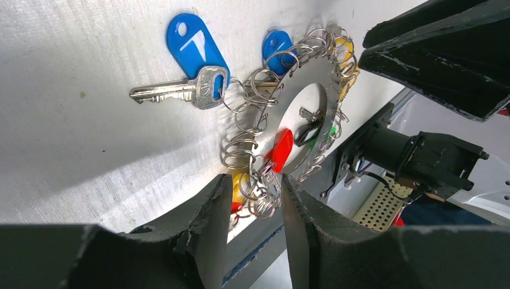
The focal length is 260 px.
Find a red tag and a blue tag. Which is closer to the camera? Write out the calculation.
Red tag: at (282, 149), depth ≈ 21.9 cm
Blue tag: at (193, 49), depth ≈ 13.3 cm
Comparison: 13.3 < 21.9
Closer to the camera: blue tag
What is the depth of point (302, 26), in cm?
20.6
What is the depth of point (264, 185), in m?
0.21
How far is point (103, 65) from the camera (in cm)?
11.0
